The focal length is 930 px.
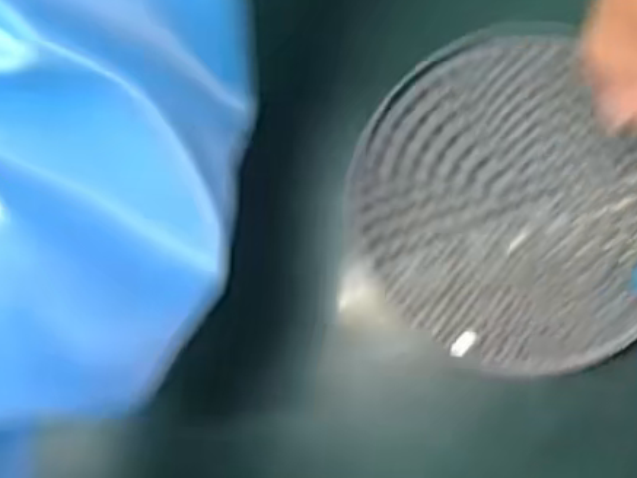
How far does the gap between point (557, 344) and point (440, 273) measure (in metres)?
0.05

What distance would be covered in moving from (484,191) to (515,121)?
1.04 inches

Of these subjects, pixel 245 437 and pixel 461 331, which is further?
pixel 245 437

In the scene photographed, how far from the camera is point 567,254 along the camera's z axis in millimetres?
315

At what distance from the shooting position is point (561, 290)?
31.4 centimetres

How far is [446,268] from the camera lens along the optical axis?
0.32 metres

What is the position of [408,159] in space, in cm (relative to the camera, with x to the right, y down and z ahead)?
(3.2, -2.8, 32.7)

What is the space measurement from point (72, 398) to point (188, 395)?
15.9 centimetres

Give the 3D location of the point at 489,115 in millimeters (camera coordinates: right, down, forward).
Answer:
(60, -43, 323)

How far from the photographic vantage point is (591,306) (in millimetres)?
311

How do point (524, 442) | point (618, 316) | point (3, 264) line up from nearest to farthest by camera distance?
point (3, 264)
point (618, 316)
point (524, 442)

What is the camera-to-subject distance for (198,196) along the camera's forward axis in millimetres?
233

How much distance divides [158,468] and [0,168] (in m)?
0.18

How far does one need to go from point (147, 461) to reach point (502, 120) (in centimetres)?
18.0

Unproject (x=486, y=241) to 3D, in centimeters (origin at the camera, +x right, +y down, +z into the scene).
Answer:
(5.8, 0.1, 32.0)

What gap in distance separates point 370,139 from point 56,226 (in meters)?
0.15

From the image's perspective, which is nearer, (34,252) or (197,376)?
(34,252)

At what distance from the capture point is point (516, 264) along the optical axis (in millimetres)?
318

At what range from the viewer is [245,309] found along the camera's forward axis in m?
0.37

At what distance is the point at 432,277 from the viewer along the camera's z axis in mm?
321

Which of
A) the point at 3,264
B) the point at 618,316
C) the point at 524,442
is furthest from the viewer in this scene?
the point at 524,442

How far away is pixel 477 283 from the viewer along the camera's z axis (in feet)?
1.05

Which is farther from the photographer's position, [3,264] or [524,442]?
[524,442]
